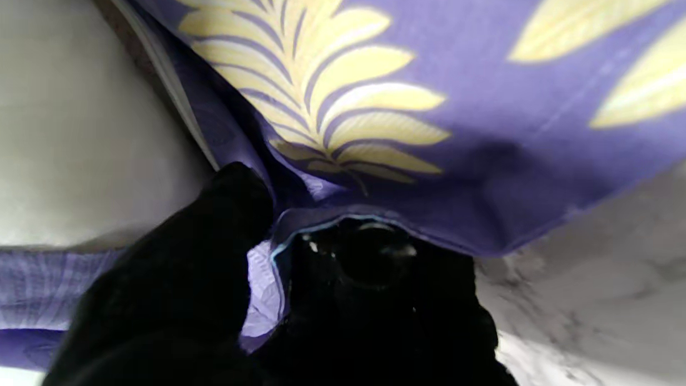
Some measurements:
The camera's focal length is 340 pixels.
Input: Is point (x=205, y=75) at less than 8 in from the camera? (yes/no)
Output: yes
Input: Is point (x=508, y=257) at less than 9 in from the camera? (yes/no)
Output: yes
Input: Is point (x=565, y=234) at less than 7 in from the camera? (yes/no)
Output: yes
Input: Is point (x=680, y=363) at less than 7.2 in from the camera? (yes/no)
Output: yes
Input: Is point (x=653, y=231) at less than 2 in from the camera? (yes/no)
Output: no
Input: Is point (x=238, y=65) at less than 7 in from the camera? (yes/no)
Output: yes
